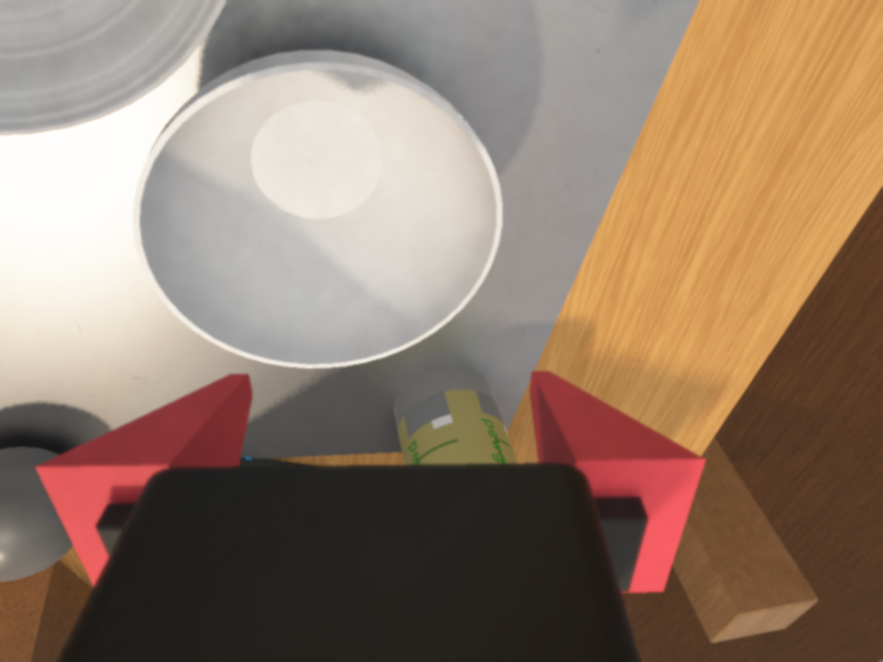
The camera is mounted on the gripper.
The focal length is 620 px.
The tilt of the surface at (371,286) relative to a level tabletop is 57 degrees.
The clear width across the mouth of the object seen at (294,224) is 10.4 cm.
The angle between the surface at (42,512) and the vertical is 27 degrees.
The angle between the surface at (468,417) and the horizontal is 90 degrees.
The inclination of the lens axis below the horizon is 44 degrees.
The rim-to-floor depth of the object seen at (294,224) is 4.9 cm.
